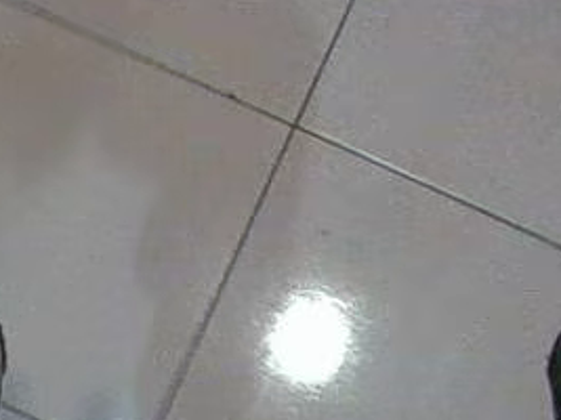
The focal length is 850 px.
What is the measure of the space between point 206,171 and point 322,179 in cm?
9.0

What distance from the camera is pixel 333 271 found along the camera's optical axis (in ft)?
2.202

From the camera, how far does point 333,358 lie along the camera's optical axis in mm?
659

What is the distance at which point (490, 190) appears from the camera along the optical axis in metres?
0.698

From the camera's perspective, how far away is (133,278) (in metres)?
0.651

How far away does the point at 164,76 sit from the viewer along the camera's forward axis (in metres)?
0.683

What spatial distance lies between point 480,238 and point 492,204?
0.029m

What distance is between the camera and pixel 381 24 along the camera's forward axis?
28.07 inches

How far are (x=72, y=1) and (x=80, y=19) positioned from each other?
0.055 ft

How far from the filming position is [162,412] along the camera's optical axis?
2.086 feet

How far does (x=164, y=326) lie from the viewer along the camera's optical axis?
647mm

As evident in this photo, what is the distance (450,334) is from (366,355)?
6.7 centimetres

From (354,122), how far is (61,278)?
258 millimetres

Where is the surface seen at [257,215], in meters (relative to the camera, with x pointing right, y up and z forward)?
(-0.019, -0.004, 0.672)

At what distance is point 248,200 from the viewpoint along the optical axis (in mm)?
673

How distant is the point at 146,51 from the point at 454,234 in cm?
28.1

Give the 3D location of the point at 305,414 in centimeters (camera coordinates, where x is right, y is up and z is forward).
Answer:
(1.9, -15.6, 64.9)

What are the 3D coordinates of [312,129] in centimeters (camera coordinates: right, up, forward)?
(2.3, 6.2, 68.9)
